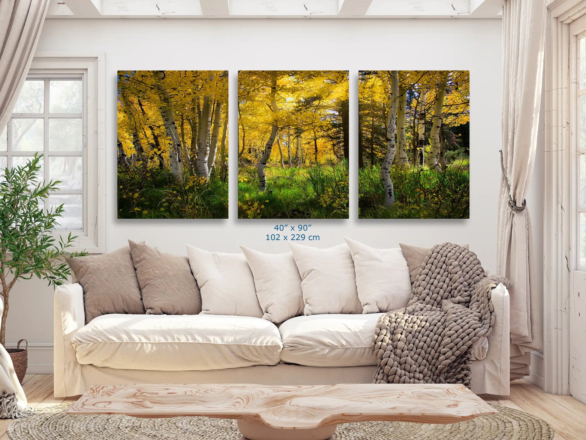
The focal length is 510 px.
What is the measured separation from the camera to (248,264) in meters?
3.43

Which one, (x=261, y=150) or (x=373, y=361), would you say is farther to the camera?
(x=261, y=150)

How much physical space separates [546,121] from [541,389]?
1713mm

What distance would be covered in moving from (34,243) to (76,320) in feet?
2.80

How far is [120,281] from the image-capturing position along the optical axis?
10.4ft

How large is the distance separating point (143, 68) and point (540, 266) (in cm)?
318

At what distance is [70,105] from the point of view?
12.9 ft

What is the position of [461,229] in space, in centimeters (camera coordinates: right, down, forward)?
(130, 7, 392)

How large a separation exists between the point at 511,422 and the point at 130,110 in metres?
3.24

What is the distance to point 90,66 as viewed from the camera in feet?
12.6

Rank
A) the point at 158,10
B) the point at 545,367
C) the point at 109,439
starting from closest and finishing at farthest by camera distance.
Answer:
the point at 109,439 < the point at 545,367 < the point at 158,10

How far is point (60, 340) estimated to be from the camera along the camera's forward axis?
2.80 metres

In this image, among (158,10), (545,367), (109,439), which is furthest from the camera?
(158,10)

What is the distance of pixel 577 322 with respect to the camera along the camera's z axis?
3025mm

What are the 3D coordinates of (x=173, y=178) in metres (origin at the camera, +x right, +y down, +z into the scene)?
(-0.91, -0.31, 3.83)

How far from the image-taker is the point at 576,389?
3.03m

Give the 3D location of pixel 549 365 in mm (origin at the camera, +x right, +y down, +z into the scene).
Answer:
(1609, 915, 3177)

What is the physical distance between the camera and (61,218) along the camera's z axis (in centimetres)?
388

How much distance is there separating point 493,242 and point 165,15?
120 inches

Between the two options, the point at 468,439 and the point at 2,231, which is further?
the point at 2,231

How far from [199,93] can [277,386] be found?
2.54 metres

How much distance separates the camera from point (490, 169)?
3918 mm

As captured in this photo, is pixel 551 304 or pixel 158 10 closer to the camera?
pixel 551 304
